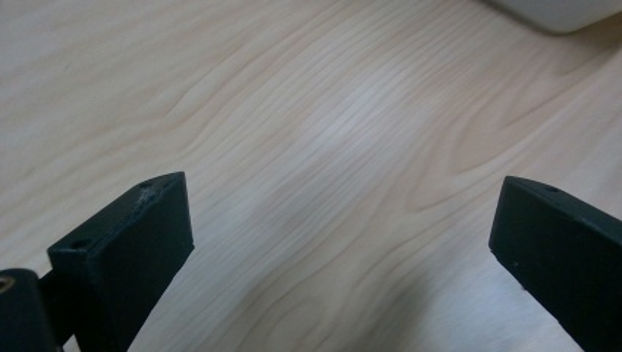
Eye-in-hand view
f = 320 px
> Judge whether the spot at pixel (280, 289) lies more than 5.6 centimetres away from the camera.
yes
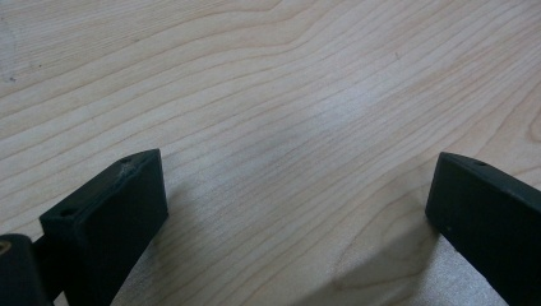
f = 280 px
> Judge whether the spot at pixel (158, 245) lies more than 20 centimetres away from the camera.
no
